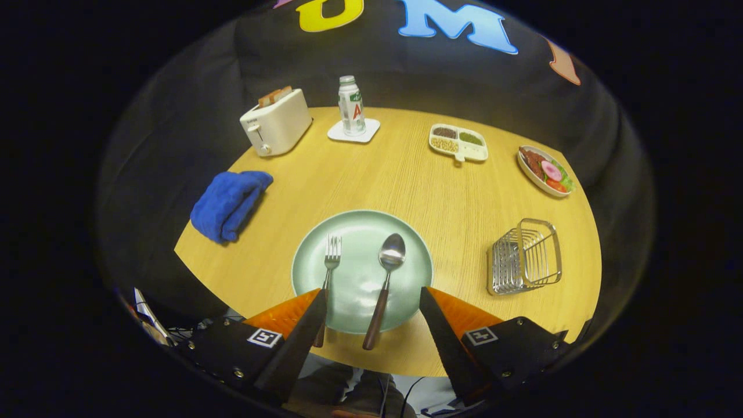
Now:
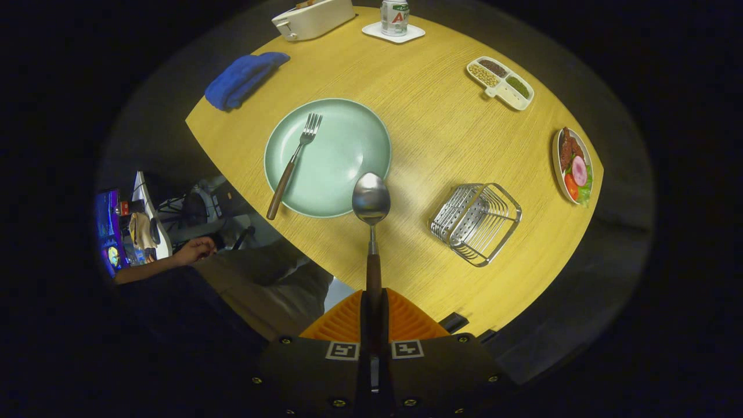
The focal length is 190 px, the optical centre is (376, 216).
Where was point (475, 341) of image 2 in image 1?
on the gripper
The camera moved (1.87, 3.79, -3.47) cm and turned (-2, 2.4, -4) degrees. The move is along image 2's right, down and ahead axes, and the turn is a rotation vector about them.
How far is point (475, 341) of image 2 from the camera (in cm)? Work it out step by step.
In image 1: it moves with the camera, so can't triangulate
Estimated depth ≈ 5.9 cm
